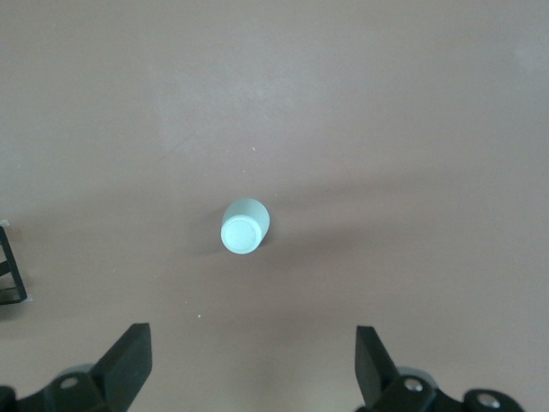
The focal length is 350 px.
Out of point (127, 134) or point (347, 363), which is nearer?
point (127, 134)

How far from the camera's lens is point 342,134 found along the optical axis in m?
0.537

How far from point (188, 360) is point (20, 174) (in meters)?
0.415

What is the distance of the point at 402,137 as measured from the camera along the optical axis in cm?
53.7

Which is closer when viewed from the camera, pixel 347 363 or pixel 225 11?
pixel 225 11

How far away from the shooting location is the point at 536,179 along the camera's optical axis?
0.547 meters

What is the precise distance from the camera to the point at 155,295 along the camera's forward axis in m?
0.593

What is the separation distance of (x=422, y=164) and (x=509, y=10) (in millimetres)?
249

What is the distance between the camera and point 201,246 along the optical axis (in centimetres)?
57.5

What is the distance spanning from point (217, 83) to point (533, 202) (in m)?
0.538

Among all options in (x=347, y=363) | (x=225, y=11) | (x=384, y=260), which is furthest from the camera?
(x=347, y=363)

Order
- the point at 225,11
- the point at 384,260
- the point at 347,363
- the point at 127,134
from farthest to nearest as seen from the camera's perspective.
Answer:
the point at 347,363
the point at 384,260
the point at 127,134
the point at 225,11

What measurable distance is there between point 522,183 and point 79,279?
74.7 centimetres

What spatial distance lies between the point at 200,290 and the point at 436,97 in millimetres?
487

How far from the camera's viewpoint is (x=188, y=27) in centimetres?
50.9

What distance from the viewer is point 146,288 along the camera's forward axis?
590 millimetres

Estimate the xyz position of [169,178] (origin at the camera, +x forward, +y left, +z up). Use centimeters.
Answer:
(55.3, 16.6, 4.3)

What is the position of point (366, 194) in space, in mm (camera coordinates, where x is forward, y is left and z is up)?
(555, -147, 18)

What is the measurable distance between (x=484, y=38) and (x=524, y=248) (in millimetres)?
343

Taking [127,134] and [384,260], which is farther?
[384,260]

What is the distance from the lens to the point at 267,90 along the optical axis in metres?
0.525

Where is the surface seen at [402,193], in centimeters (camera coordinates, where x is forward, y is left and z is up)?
(55.4, -20.6, 1.9)

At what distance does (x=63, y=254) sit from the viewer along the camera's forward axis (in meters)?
0.579
